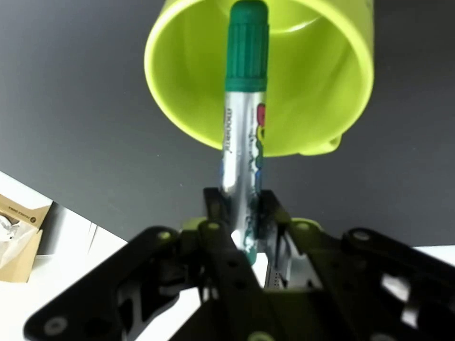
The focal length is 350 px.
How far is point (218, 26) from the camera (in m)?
0.199
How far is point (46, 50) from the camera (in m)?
0.289
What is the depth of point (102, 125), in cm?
36.6
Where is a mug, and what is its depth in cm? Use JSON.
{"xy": [320, 72], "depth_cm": 17.8}
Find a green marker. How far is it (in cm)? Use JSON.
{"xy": [248, 25], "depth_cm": 14.0}
